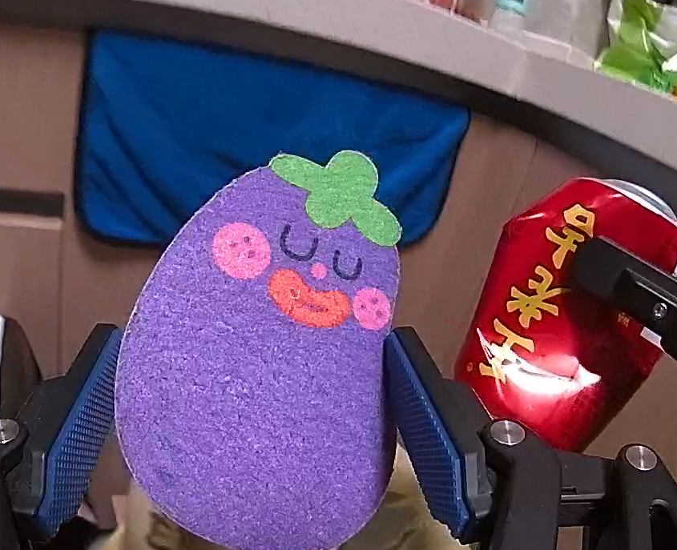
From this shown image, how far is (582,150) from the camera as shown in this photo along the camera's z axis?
1.352 ft

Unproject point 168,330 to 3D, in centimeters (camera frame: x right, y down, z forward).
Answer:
(-3.6, 1.3, 10.2)

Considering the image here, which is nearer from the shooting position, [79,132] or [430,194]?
[79,132]

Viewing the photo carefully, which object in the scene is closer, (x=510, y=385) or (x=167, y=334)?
(x=167, y=334)

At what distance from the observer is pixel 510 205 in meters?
0.492

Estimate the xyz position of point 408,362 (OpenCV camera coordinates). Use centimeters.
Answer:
(1.6, 2.0, 10.8)

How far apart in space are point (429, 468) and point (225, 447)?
0.042m

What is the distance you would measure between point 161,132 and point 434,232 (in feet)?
1.032

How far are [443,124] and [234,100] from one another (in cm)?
21.0

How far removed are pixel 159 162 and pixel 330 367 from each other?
28.6cm

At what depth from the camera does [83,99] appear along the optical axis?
297 millimetres

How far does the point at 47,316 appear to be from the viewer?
1.253 feet

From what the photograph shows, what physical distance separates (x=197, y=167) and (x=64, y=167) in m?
0.105

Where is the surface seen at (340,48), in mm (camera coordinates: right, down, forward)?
(6, -188, 383)

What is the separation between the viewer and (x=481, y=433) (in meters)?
0.085

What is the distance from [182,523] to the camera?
9.3 centimetres

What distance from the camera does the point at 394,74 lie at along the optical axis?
0.420 meters

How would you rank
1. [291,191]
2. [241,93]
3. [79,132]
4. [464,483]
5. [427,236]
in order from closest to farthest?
[464,483] → [291,191] → [79,132] → [241,93] → [427,236]

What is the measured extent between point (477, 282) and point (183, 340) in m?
0.470

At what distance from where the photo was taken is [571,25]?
0.619 metres

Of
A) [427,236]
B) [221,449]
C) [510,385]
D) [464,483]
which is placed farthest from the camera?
[427,236]

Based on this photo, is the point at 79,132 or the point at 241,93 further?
the point at 241,93

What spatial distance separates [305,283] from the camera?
0.390 feet
